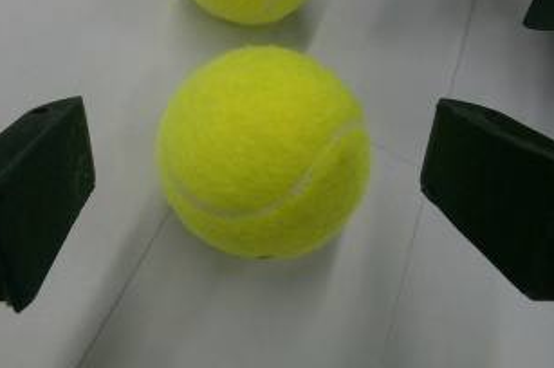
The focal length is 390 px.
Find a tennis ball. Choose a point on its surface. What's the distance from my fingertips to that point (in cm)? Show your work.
Where the fingertips would meet: pixel (249, 134), depth ≈ 10.8 cm
Tennis ball: pixel (262, 154), depth ≈ 9.7 cm
Ahead = object depth - fingertip depth = 9.7 - 10.8 = -1.1 cm
Right of the fingertips ≈ 0.3 cm
Down from the fingertips ≈ 0.5 cm
Total distance = √(ahead² + right² + down²) = √((-1.1)² + 0.3² + 0.5²) = 1.2 cm
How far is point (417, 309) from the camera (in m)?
0.149
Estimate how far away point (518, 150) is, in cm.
6.5
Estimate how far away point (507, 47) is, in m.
0.224
